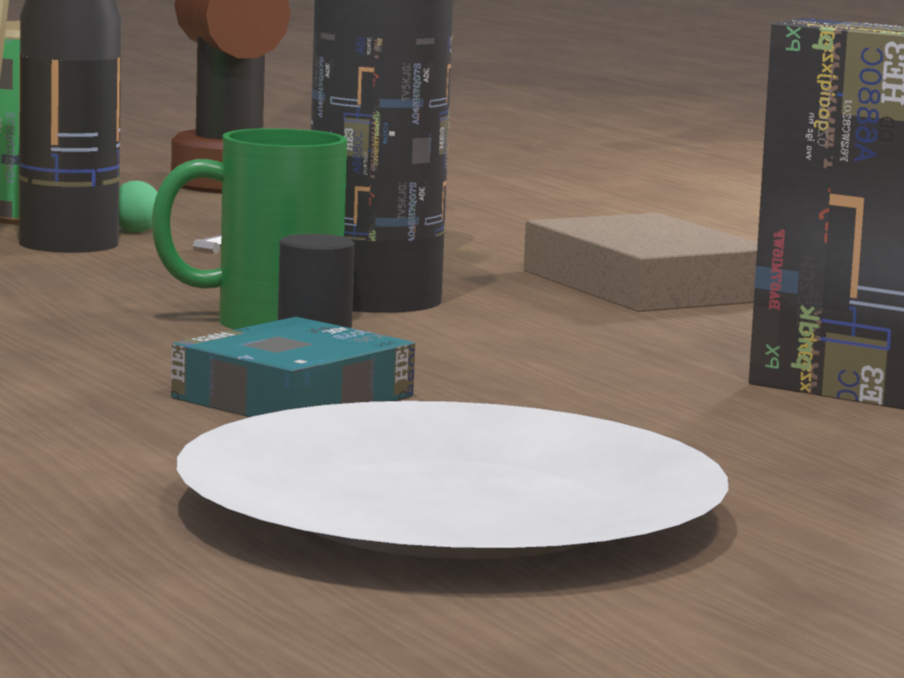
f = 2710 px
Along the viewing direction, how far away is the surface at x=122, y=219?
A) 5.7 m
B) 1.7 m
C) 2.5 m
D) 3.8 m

B)

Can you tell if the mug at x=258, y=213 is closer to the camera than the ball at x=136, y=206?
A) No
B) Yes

B)

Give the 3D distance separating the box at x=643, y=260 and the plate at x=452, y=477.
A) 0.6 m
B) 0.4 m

B)

